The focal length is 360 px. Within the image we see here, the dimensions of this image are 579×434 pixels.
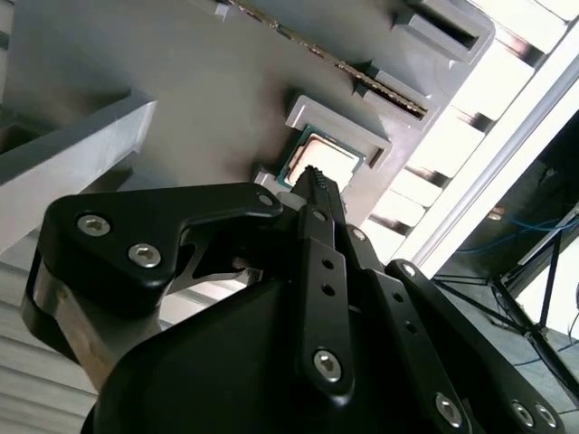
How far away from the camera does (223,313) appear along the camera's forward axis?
0.075m

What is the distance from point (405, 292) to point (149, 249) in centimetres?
7.0

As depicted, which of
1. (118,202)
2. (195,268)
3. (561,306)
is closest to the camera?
(118,202)

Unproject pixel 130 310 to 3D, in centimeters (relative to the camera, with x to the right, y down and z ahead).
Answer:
(-3.2, 2.0, 7.3)

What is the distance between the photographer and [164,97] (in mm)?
195

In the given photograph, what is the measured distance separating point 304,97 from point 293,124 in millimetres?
15

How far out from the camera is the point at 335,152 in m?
0.194

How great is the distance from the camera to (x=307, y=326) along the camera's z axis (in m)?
0.071

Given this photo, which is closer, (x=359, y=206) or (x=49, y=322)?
(x=49, y=322)

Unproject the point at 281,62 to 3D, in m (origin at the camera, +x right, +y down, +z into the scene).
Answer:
(-0.003, -0.079, 0.186)

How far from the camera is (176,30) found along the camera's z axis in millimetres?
179

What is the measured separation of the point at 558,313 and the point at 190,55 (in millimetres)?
1494

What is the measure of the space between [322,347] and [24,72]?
21.7 centimetres

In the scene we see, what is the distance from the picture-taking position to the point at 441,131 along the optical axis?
20.8 cm

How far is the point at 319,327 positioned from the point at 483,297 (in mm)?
1432

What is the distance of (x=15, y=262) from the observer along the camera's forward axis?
259 millimetres

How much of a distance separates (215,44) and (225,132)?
4.6 centimetres

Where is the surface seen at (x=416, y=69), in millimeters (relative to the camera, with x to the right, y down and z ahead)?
(67, -76, 186)

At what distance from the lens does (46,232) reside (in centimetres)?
7.3

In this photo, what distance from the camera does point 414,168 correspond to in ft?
0.724

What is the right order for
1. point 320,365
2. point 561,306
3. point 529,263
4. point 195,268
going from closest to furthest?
point 320,365, point 195,268, point 529,263, point 561,306

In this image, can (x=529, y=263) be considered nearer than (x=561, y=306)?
Yes

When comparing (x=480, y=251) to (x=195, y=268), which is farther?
(x=480, y=251)
